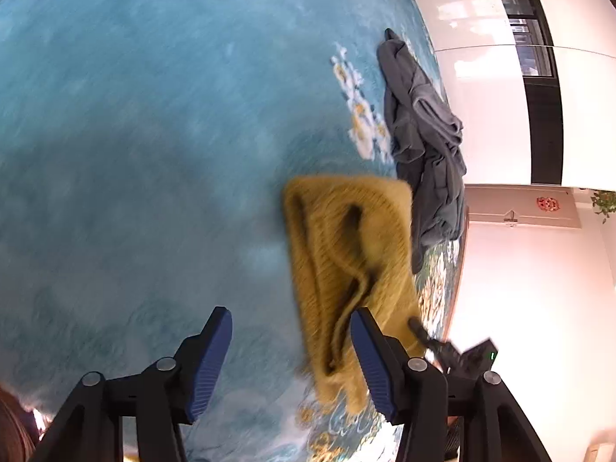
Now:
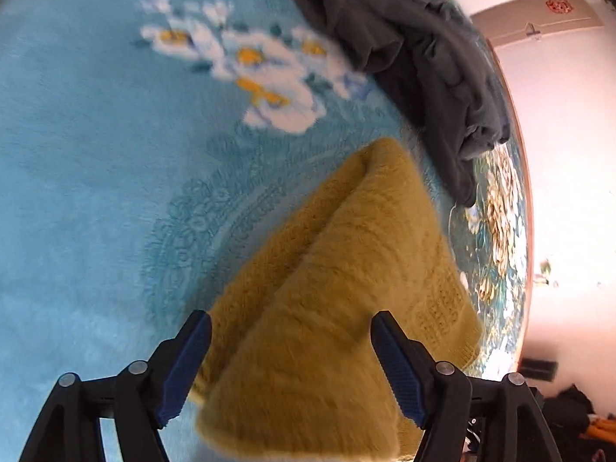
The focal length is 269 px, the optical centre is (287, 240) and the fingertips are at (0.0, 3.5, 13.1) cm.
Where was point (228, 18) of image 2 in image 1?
[360, 85]
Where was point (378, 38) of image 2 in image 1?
[414, 143]
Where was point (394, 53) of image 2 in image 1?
[416, 156]
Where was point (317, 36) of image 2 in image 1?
[384, 125]
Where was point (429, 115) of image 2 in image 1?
[417, 198]
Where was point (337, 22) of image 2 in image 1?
[399, 125]
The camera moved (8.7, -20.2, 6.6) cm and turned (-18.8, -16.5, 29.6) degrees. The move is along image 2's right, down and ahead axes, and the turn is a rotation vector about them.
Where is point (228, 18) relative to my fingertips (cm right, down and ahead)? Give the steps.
Same point in image 1: (360, 85)
Lens distortion: noticeable, but triangulation still works here
Without the rotation = (360, 85) rotated by (18.8, 16.5, -29.6) degrees = (330, -142)
Shift in y = -142 - 18 = -160 px
Pixels from centre = -142 - 240 = -382 px
Depth = (focal length * move down - pixels from centre * move ahead) / shift = (269 * (-20.2) - (-382) * 6.6) / (-160) = (-5433.8 - (-2521.2)) / (-160) = -2912.6 / (-160) = 18.2 cm
Right of the camera ≈ -5.4 cm
Down from the camera ≈ -20.7 cm
From the fingertips = (right, down, depth) - fingertips = (-5.4, -20.7, 18.2) - (0.0, 3.5, 13.1) = (-5.4, -24.2, 5.1) cm
Between the fingers? no
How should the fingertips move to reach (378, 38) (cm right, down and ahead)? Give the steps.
Same point in image 1: (414, 143)
Lens distortion: noticeable, but triangulation still works here
Without the rotation = (414, 143) rotated by (18.8, 16.5, -29.6) degrees = (445, -117)
Shift in y = -117 - 38 = -155 px
Pixels from centre = -117 - 240 = -357 px
Depth = (focal length * move down - pixels from centre * move ahead) / shift = (269 * (-20.2) - (-357) * 6.6) / (-155) = (-5433.8 - (-2356.2)) / (-155) = -3077.6 / (-155) = 19.9 cm
Right of the camera ≈ 9.0 cm
Down from the camera ≈ -20.1 cm
From the fingertips = (right, down, depth) - fingertips = (9.0, -20.1, 19.9) - (0.0, 3.5, 13.1) = (9.0, -23.6, 6.8) cm
Between the fingers? no
